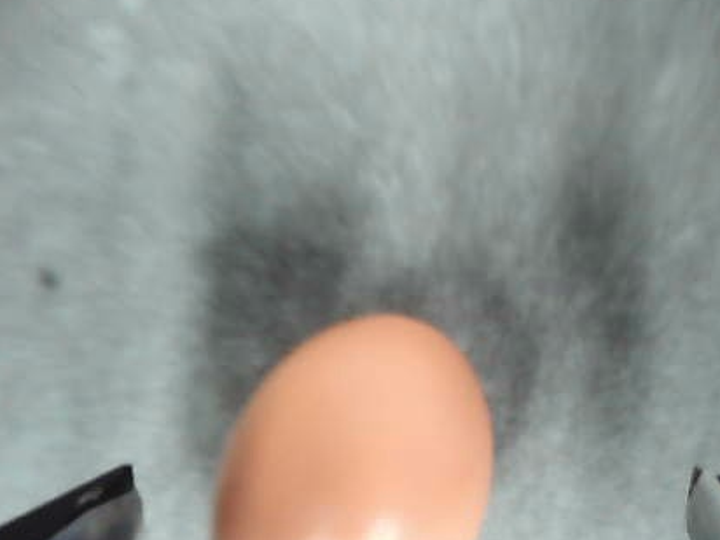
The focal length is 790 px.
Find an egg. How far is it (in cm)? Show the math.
Position in the image: (355, 488)
Opposite edges: (225, 450), (477, 534)
Size in pixels = √((477 − 225)² + (534 − 450)²) = 266 px
Real size ≈ 4.3 cm
Depth = focal length × real size ÷ size in pixels = 790 × 4.3 ÷ 266 = 12.8 cm
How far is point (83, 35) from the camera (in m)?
0.15
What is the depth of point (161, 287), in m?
0.15
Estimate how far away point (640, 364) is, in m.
0.15
